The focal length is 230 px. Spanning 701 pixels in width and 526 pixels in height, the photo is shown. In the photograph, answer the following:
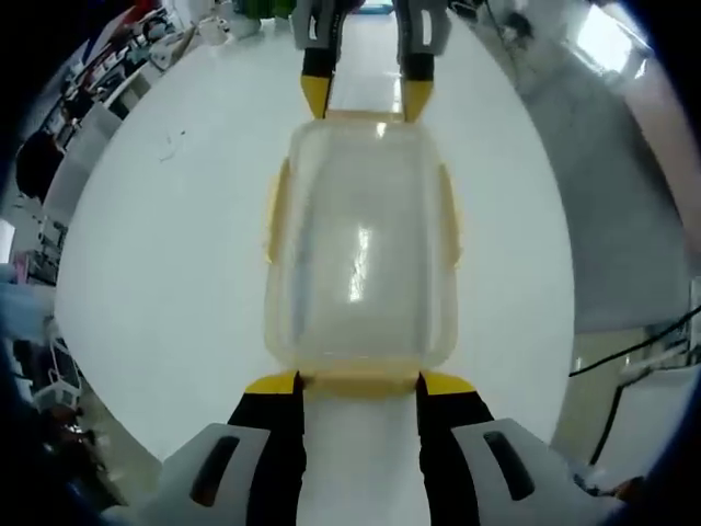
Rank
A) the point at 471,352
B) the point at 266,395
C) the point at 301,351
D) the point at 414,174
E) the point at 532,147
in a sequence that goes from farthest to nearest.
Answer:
the point at 532,147
the point at 414,174
the point at 471,352
the point at 301,351
the point at 266,395

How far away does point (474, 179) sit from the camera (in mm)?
216

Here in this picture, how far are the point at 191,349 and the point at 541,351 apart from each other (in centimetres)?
35.1

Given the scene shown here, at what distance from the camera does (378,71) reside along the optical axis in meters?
0.28

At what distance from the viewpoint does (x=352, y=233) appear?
0.18 meters

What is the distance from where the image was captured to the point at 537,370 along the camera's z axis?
160mm

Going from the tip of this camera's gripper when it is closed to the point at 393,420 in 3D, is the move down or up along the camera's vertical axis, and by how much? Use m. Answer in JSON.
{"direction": "down", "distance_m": 0.079}

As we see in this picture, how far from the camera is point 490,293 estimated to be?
184 mm

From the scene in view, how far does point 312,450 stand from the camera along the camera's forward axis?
0.15m

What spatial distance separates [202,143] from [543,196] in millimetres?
472

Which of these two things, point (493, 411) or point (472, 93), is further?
point (472, 93)

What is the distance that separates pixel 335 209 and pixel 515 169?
0.23 metres

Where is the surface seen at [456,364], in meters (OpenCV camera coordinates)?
(0.082, 0.084, 0.169)

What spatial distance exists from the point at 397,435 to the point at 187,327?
223 mm

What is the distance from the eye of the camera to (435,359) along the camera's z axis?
0.16 m

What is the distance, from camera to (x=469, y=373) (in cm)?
16.7

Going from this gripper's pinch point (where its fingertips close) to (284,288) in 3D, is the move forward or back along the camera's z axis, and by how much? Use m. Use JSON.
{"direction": "forward", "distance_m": 0.042}

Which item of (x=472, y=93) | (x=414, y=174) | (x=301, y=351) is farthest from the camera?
(x=472, y=93)

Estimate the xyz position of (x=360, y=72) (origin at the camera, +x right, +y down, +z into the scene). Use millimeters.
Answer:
(5, -304, 280)

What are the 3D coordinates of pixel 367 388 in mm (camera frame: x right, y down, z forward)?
(5, 66, 110)

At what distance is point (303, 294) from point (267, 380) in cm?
8.0

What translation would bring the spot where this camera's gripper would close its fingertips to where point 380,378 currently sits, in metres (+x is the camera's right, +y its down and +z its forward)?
(0.014, 0.008, -0.017)

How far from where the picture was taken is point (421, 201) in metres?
0.19

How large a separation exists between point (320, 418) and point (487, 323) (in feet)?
0.54

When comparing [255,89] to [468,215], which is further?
[255,89]

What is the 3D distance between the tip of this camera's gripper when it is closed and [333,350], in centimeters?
2.9
